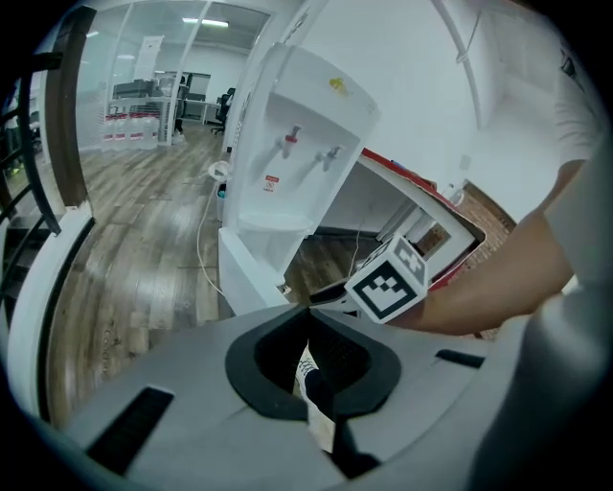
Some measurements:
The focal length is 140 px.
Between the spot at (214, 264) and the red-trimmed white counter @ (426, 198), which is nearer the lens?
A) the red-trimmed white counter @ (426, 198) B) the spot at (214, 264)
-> A)
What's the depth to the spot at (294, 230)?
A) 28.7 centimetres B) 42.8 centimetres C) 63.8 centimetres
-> B)
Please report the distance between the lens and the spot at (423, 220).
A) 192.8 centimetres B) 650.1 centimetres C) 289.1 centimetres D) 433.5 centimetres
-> A)
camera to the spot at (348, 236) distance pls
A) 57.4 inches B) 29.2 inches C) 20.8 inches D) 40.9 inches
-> A)
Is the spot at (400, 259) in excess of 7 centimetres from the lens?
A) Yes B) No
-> A)
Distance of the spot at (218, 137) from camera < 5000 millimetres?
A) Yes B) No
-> A)
